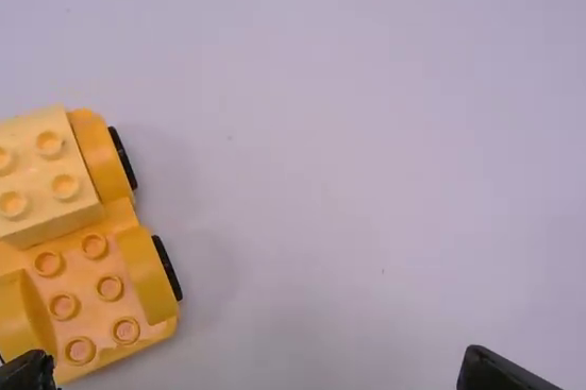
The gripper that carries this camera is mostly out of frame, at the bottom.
- sideways move needed to align with the paler yellow block at (88, 294)? Answer in inches.
- left by 2.3 inches
- Which side would I find the pale yellow block at (34, 177) on relative to my fingers, left or right?
- left
- camera to the pale yellow block at (34, 177) distance pls
Answer in inches.
- about 5.2 inches
- What distance along the pointing axis separates the jaws from the paler yellow block at (88, 294)? Answer in inches.
- about 1.8 inches
